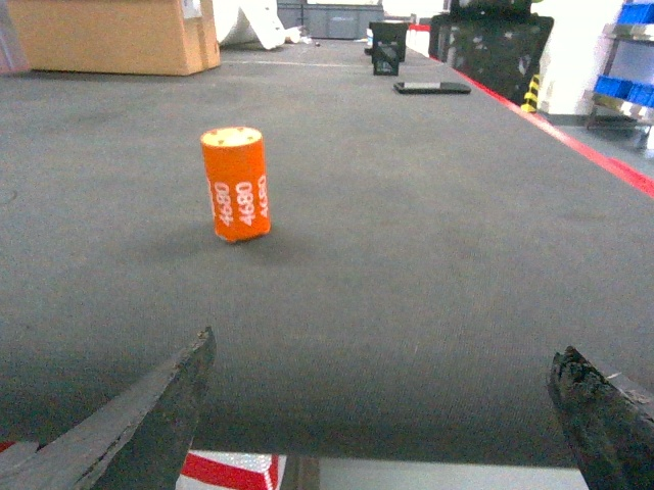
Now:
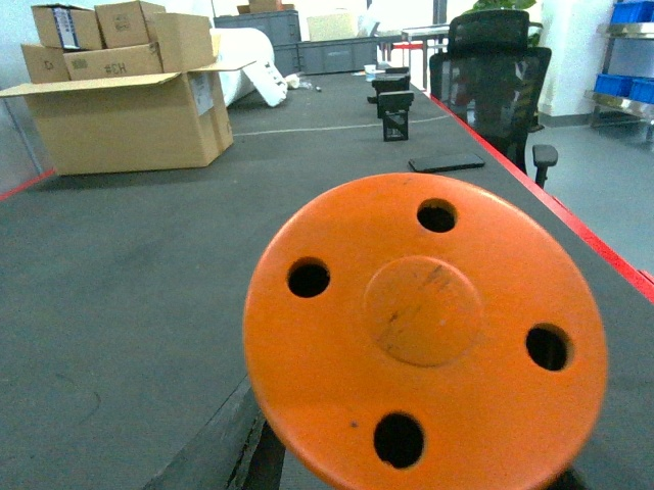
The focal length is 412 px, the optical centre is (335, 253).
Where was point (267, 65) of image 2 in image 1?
[267, 8]
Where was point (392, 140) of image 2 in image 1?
[382, 74]
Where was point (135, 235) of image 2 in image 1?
[97, 107]
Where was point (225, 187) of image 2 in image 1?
[202, 88]
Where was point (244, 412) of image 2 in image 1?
on the gripper
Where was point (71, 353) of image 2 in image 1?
out of view
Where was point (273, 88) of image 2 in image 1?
[271, 32]
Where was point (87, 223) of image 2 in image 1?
[48, 97]
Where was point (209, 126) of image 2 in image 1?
[195, 35]
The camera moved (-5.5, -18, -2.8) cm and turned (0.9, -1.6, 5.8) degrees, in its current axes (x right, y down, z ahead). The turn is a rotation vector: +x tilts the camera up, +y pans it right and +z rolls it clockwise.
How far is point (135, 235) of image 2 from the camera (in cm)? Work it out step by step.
Same point in image 1: (97, 107)
Lens distortion: small
Without the rotation = (97, 107) rotated by (-0.9, 1.6, -5.8) degrees = (100, 140)
Disparity in y = 140 - 235 = -95 px
Pixels from centre = 140 - 253 = -113 px
Depth = (focal length * move down - pixels from centre * move ahead) / disparity = (412 * (-18) - (-113) * (-2.8)) / (-95) = (-7416 - 316.4) / (-95) = -7732.4 / (-95) = 81.4 cm
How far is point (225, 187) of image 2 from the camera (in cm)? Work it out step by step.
Same point in image 1: (202, 88)
Lens distortion: small
Without the rotation = (202, 88) rotated by (-0.9, 1.6, -5.8) degrees = (200, 110)
Disparity in y = 110 - 187 = -77 px
Pixels from centre = 110 - 253 = -143 px
Depth = (focal length * move down - pixels from centre * move ahead) / disparity = (412 * (-18) - (-143) * (-2.8)) / (-77) = (-7416 - 400.4) / (-77) = -7816.4 / (-77) = 101.5 cm
